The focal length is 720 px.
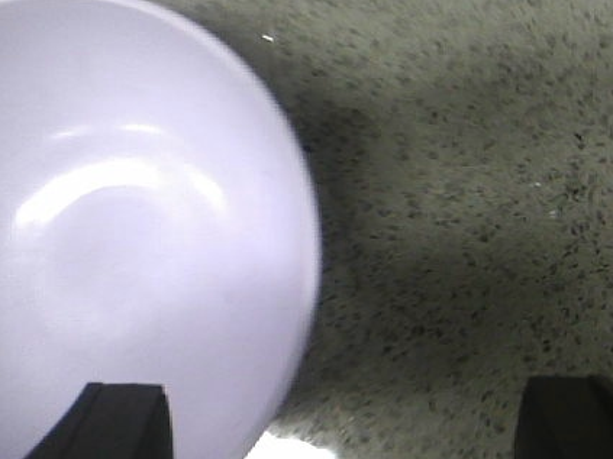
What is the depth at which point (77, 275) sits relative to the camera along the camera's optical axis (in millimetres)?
217

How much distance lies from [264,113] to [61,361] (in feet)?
0.326

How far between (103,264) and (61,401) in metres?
0.041

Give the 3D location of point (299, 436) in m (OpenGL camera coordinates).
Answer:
(-0.002, -0.064, -0.220)

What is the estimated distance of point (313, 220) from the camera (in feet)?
0.543

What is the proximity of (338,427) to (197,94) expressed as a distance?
107 mm

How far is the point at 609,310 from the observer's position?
0.213 metres

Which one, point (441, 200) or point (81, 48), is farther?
point (441, 200)

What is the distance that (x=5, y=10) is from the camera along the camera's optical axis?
0.615ft

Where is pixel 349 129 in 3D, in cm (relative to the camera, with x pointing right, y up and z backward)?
(1.4, 3.2, -22.8)

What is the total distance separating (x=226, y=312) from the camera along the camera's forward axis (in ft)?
0.679

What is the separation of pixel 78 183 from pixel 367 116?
9.0 cm

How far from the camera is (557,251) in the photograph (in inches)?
8.56

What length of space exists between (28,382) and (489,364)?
0.441 feet

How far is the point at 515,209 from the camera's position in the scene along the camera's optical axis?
0.220 metres

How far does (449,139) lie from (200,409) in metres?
0.111

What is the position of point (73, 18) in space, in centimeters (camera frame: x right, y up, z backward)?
(-5.9, 5.4, -18.8)

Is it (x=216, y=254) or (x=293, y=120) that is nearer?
(x=216, y=254)

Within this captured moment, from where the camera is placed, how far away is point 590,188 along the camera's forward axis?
218 millimetres

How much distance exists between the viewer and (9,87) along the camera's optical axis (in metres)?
0.203
